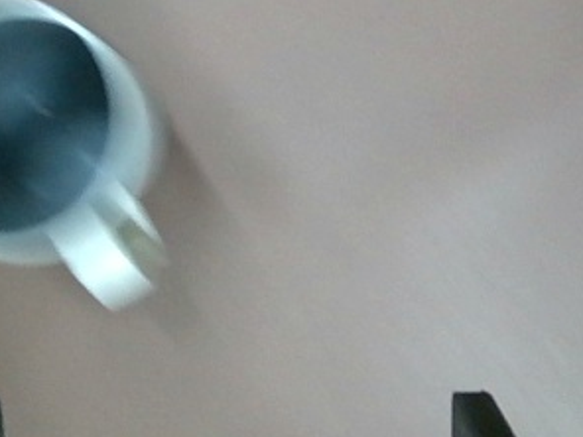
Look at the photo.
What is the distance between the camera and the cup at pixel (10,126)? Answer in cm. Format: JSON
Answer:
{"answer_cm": 31.9}
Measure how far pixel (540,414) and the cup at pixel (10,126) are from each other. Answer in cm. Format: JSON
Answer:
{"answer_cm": 27.6}
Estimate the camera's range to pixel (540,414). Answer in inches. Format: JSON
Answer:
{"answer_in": 14.7}
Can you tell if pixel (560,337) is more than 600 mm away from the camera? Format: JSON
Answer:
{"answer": false}
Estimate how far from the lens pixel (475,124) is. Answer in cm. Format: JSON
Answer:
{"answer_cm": 35.1}
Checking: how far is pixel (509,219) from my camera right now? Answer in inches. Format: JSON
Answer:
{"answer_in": 14.1}
